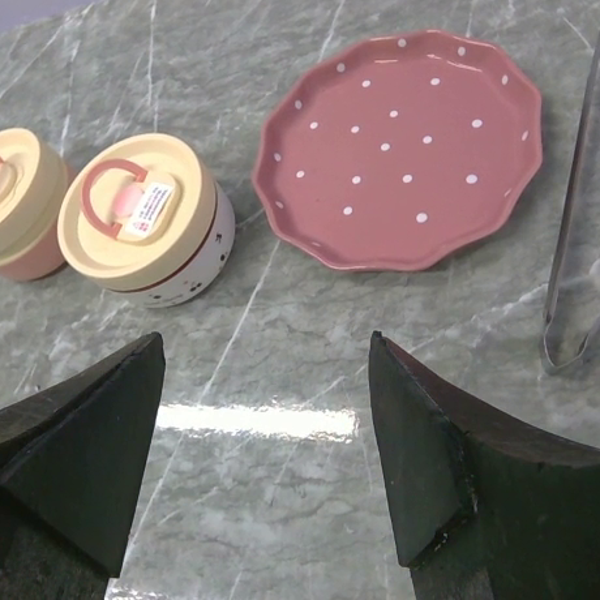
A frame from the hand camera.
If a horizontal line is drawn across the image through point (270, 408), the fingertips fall above it.
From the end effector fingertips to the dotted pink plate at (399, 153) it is 0.254 m.
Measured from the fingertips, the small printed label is 0.224 m away.
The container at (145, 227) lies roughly 0.215 m from the fingertips.
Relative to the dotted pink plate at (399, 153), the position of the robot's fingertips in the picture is lower.
